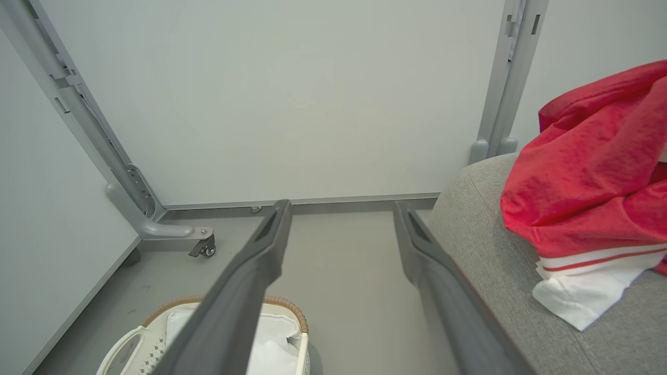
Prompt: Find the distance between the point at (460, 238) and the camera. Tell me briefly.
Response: Its depth is about 13.0 in.

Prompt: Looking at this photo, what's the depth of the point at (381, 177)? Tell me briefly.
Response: The point at (381, 177) sits about 28.2 in away.

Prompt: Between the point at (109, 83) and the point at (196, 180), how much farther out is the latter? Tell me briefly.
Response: 6.2 in farther.

